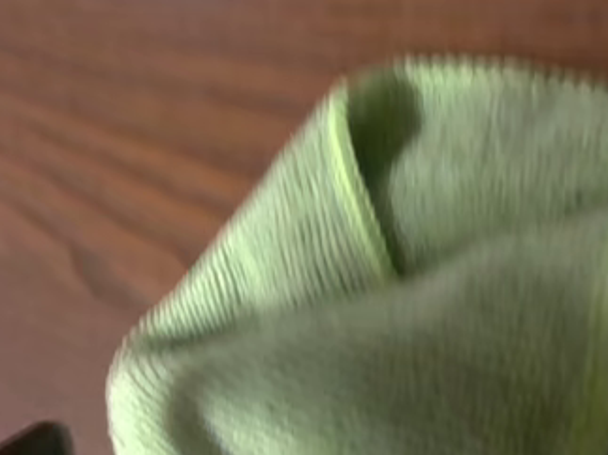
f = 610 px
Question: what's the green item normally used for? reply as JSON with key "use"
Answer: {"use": "wiping and cleaning"}

Question: How far does the camera sit from the point at [518, 331] (mm)?
Answer: 91 mm.

Question: From where this photo was taken, how far away is the point at [375, 243] (mm)?
Answer: 118 mm.

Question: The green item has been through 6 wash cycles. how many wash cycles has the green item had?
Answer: It has been through 6 wash cycles.

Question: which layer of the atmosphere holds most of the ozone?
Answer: the stratosphere

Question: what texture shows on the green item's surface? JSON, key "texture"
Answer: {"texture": "fine ribbed lines"}

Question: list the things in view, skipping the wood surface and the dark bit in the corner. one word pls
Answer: Cloth

Question: please estimate depth for the cloth @ [475, 346]
Answer in mm.
Answer: 93 mm.

Question: Along the viewing direction, how far away is the point at [503, 425] (mm)?
Answer: 88 mm.

